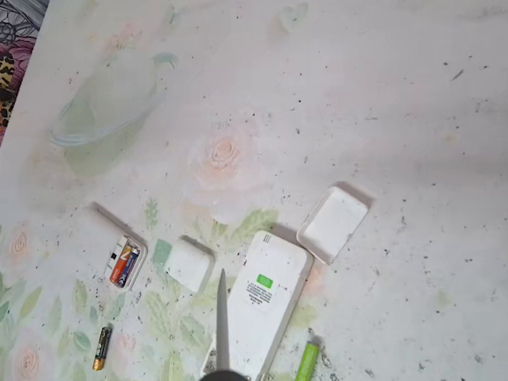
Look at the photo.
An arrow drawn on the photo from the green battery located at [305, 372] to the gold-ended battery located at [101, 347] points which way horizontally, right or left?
left
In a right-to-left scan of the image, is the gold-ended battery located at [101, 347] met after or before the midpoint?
after
